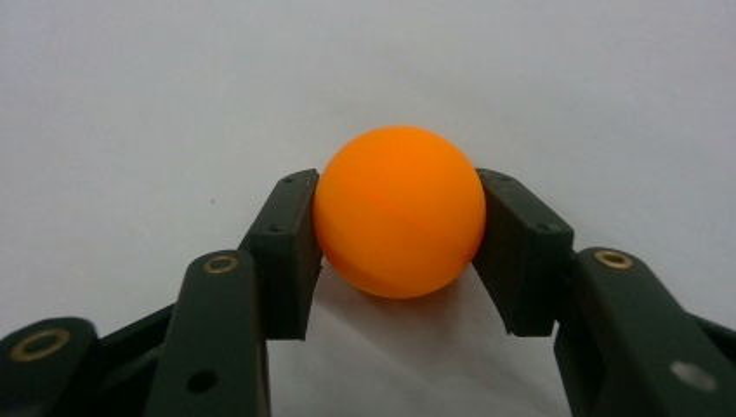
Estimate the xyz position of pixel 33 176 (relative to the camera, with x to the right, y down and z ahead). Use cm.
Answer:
(-11.0, -1.1, 12.4)

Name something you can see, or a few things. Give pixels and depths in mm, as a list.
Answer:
- orange ball (398, 225): 73 mm

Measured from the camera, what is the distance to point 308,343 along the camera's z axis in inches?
4.13

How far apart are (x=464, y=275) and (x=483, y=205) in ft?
0.115

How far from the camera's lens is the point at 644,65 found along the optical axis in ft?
0.465

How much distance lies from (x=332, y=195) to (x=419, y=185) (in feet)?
0.058

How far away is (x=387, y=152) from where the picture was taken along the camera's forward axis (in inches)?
2.97

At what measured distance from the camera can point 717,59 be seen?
142mm

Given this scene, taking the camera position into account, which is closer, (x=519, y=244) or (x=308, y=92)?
(x=519, y=244)

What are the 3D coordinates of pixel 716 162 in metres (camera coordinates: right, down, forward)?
(0.117, -0.016, 0.126)

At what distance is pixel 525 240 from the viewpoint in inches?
2.84

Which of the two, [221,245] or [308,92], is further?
[308,92]

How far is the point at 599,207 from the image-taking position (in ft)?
0.393

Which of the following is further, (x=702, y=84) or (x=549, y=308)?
(x=702, y=84)

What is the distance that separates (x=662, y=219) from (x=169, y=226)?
15.5 centimetres

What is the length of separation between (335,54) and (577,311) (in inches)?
4.79

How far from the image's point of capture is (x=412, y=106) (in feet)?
0.446

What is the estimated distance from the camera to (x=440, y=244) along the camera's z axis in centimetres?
7.5
